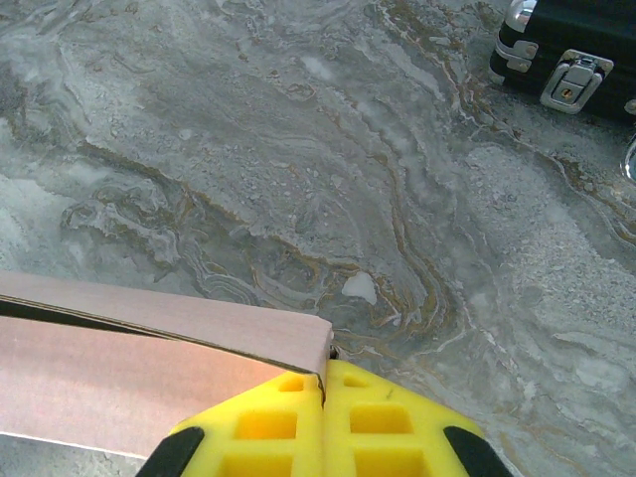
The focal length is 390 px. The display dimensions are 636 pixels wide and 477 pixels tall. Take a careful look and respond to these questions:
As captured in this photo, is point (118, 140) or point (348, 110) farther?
point (118, 140)

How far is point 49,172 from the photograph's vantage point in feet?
0.99

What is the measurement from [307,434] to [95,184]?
0.964 feet

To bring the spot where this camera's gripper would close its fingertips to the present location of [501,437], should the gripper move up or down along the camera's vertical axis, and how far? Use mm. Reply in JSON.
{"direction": "down", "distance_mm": 67}

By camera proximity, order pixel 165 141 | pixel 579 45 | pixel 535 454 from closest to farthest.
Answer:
pixel 535 454 < pixel 579 45 < pixel 165 141

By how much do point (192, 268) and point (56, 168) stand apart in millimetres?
152

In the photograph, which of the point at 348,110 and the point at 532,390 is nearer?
the point at 532,390

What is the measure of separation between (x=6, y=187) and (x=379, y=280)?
29.9cm

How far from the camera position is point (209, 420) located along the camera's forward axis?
67 millimetres

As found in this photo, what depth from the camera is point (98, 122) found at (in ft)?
1.03

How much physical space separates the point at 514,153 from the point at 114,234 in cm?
27.9

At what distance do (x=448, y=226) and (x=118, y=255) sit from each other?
0.728ft

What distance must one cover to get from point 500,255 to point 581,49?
12.3cm

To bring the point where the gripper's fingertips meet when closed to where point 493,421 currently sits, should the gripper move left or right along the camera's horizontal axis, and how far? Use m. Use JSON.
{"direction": "right", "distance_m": 0.090}

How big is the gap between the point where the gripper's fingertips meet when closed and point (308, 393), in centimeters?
1.8

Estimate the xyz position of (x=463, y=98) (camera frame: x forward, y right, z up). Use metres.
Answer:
(0.275, 0.103, 0.100)

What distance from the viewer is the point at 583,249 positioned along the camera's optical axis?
0.23 meters

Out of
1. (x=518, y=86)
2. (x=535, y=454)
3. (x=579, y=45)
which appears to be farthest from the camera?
(x=518, y=86)

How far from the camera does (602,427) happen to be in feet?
0.63

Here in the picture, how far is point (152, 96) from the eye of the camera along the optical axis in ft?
1.04

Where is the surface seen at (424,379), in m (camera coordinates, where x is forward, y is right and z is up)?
(0.212, 0.058, -0.077)

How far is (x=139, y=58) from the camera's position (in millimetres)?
335

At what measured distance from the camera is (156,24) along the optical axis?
34.9 centimetres

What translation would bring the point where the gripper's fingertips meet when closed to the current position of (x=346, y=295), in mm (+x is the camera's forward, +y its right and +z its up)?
(142, 15, 1)

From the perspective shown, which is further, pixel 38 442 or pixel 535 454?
pixel 38 442

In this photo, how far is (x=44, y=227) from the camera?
28.4 cm

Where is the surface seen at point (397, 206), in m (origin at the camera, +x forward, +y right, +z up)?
(0.252, 0.051, 0.021)
